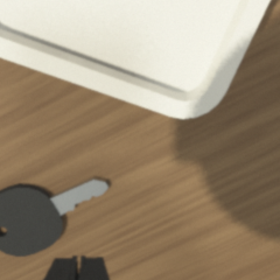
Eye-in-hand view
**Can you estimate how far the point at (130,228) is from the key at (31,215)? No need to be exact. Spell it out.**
Three centimetres

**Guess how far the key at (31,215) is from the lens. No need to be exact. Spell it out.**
Nineteen centimetres

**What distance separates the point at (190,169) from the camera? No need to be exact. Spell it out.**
Twenty centimetres

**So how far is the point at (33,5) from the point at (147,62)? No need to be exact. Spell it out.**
Four centimetres

